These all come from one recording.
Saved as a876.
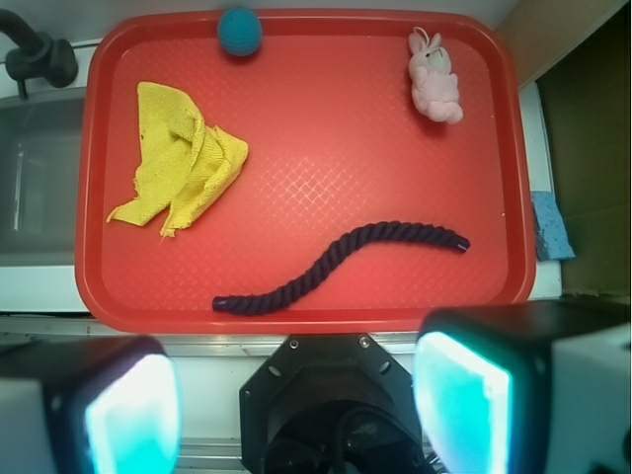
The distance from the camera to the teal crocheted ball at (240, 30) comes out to 27.7cm.
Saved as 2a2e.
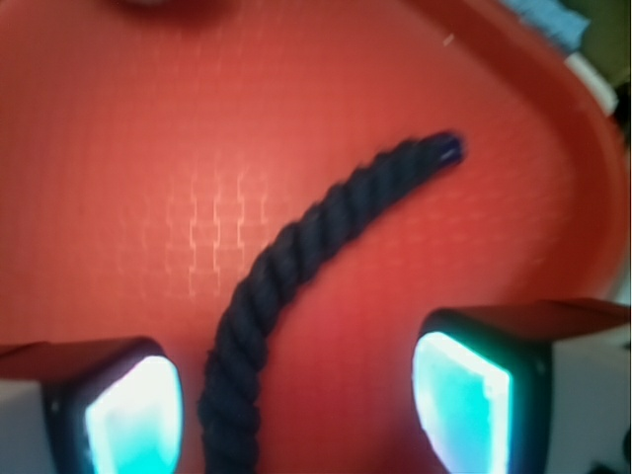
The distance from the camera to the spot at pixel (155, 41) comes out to 12.2cm.
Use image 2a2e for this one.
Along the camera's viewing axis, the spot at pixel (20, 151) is 11.3cm out.
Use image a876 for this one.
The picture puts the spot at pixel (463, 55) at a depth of 31.1cm.
